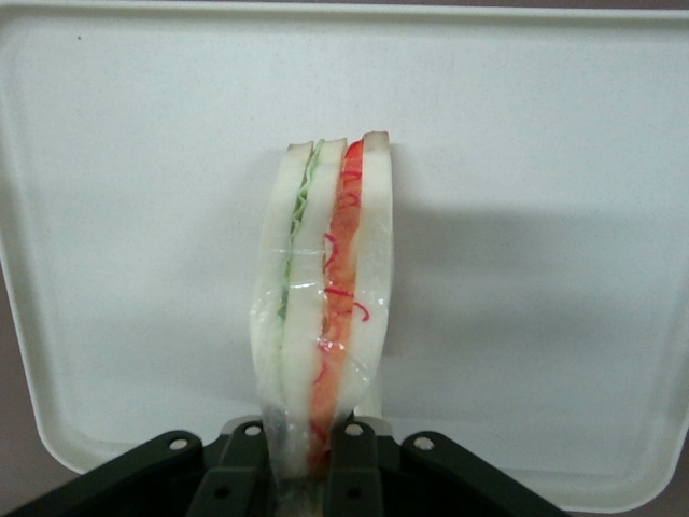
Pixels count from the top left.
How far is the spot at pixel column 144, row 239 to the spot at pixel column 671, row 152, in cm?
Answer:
around 26.9 cm
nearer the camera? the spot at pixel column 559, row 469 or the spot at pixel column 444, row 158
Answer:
the spot at pixel column 444, row 158
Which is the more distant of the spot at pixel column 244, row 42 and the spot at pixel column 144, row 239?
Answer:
the spot at pixel column 144, row 239
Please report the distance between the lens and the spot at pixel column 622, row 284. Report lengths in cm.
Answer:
around 21.7 cm
